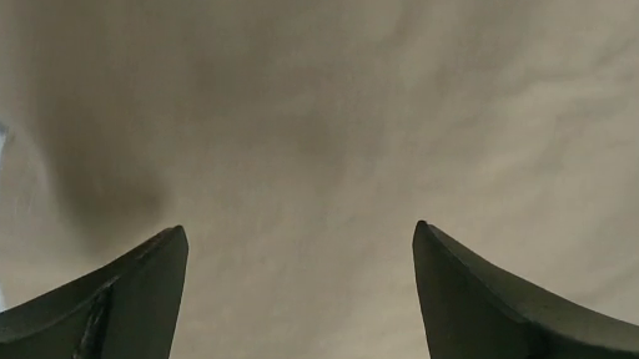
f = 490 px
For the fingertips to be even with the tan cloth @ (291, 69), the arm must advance 3 cm.
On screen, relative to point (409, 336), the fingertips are higher.
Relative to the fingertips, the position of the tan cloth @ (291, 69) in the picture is higher.
